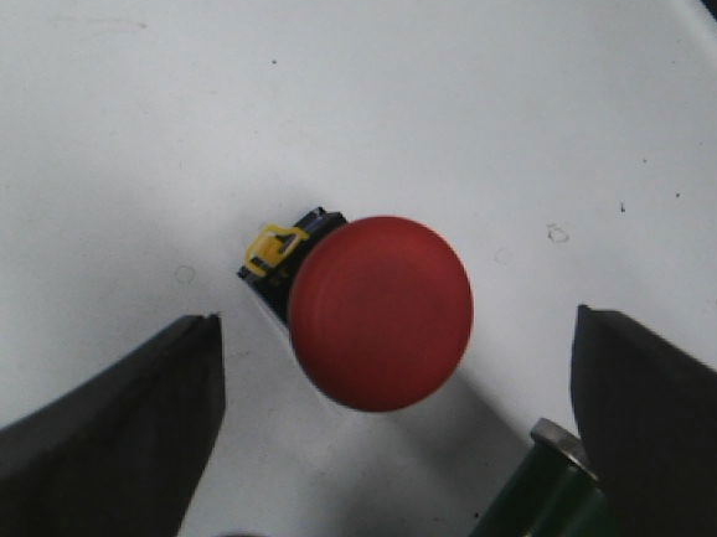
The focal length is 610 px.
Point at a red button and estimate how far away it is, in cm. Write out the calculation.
Position in the image: (381, 308)
Opposite edges: (380, 217), (380, 411)
Size in the image = 411 - 217 = 194 px
Actual size ≈ 3.8 cm
Distance = focal length * actual size / size in the image = 610 * 3.8 / 194 = 11.9 cm
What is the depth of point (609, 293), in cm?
23.0
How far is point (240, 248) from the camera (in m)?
0.19
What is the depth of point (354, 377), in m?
0.12
